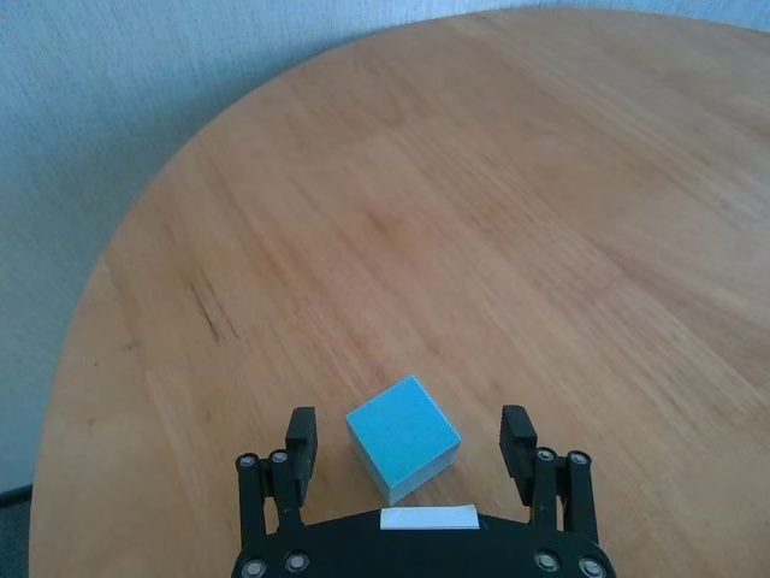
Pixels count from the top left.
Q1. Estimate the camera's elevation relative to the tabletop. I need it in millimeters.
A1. 194 mm.

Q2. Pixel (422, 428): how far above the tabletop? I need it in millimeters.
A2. 30 mm.

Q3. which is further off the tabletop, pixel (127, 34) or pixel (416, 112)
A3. Pixel (127, 34).

